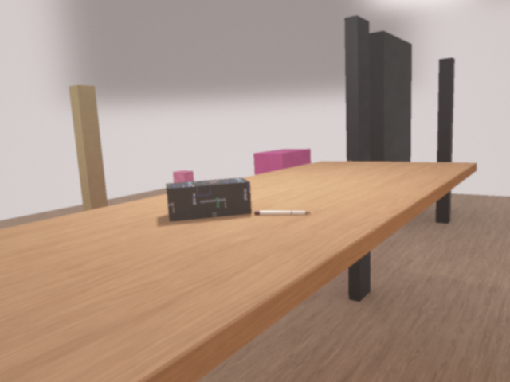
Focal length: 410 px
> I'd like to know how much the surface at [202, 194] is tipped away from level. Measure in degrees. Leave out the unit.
90
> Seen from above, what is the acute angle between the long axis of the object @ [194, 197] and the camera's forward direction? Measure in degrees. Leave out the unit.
77
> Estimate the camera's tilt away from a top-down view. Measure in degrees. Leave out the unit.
81
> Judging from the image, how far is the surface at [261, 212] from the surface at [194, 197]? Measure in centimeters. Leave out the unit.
12
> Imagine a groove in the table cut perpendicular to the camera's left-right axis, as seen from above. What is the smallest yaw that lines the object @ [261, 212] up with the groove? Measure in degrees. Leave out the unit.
78
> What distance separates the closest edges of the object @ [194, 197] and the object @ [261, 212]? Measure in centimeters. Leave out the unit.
1
